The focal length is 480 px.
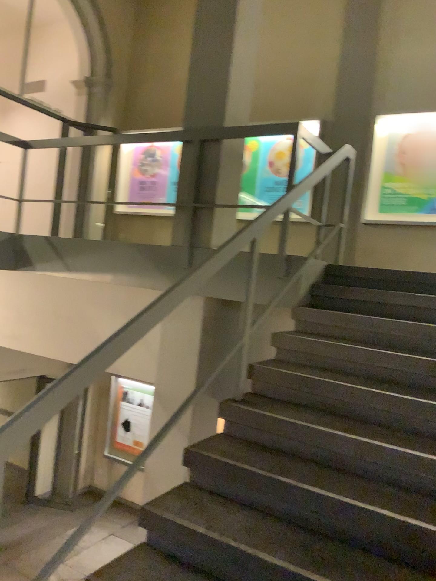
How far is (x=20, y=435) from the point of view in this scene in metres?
1.34

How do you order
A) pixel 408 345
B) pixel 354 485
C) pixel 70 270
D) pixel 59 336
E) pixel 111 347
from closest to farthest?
pixel 111 347 < pixel 354 485 < pixel 408 345 < pixel 70 270 < pixel 59 336

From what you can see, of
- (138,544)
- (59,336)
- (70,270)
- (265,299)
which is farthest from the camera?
(59,336)

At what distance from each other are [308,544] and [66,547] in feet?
2.82

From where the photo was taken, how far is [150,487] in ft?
11.7

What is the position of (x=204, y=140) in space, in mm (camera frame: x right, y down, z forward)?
(-96, -1075, 3629)

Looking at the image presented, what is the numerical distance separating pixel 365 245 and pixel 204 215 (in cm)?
128

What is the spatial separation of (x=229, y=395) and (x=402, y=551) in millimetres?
2119

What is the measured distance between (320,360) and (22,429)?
1.79 meters

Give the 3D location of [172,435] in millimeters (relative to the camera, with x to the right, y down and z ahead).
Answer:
(-331, 1127, 3600)

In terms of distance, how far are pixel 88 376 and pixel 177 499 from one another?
83 cm

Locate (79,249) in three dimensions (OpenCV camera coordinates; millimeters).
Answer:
(-1234, -309, 4344)

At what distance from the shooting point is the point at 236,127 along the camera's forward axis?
3.58m

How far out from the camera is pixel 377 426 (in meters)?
2.24

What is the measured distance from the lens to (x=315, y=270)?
140 inches

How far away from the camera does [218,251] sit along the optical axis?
2264 mm

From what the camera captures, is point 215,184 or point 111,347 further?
point 215,184

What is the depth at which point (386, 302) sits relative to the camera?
3.14 metres

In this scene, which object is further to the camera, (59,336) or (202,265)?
(59,336)

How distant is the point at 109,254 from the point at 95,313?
0.69 metres

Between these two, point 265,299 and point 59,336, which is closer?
point 265,299

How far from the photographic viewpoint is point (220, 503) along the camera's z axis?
6.61 ft

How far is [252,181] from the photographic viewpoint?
380 cm
